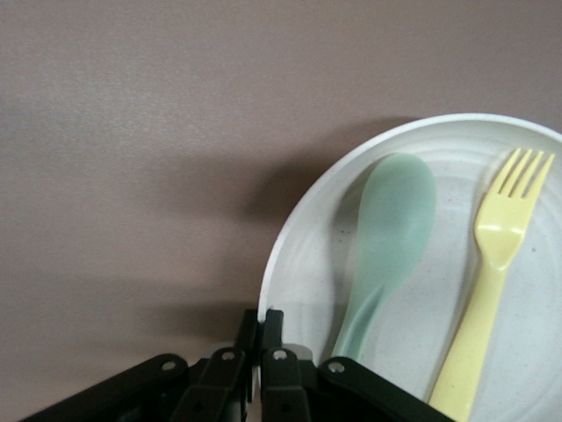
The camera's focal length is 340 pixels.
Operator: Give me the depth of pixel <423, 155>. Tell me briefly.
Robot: Relative to the camera, pixel <423, 155> sits at a depth of 0.175 meters.
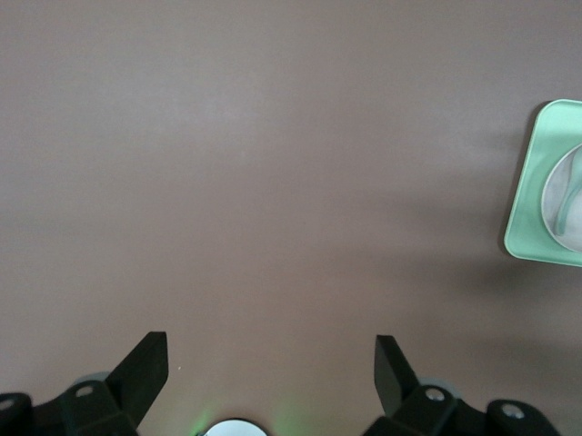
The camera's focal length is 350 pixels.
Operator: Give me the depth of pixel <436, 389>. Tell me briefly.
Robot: Relative to the camera, pixel <436, 389> sits at a depth of 0.106 meters.
